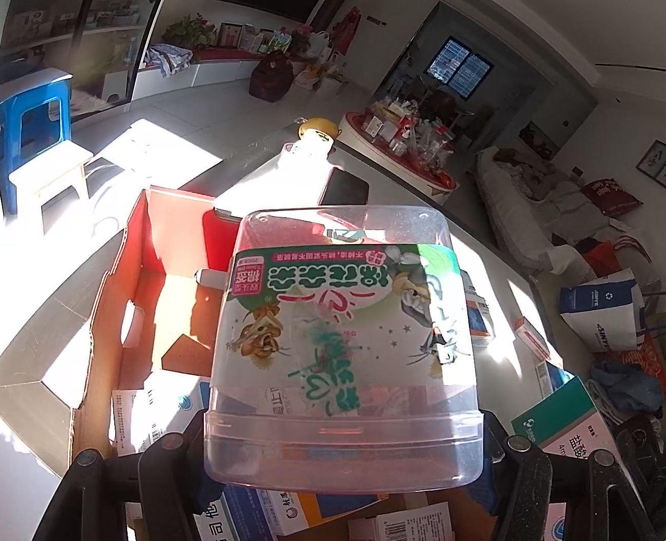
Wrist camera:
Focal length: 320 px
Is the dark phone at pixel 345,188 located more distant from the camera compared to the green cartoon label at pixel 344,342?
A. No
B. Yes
B. Yes
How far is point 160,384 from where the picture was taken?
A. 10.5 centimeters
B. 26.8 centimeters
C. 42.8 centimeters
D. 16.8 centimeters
D. 16.8 centimeters
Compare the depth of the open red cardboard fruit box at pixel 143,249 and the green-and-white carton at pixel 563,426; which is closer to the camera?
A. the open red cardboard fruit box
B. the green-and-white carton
B. the green-and-white carton
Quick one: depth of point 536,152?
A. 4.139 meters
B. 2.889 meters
A. 4.139 meters
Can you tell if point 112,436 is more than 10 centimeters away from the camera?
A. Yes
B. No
A. Yes
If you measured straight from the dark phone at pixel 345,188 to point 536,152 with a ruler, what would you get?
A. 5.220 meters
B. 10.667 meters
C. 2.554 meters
A. 5.220 meters
